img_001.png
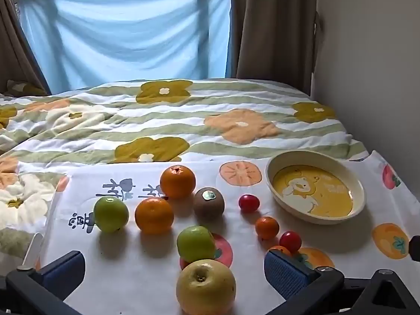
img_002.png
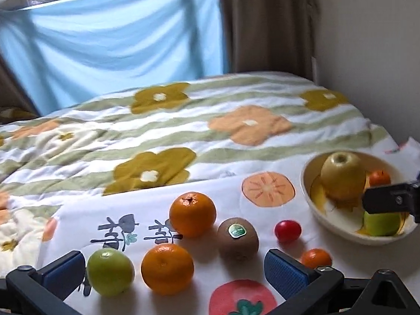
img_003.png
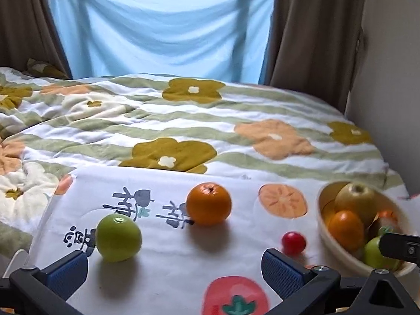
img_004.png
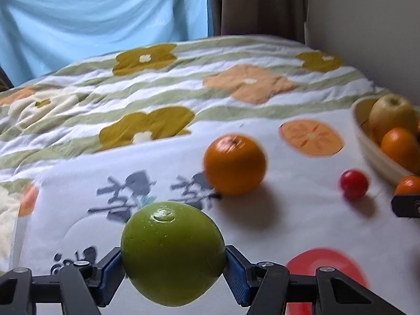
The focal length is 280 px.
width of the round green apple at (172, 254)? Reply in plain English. Width-wise, the round green apple at (172, 254) comes in at 2.0 inches.
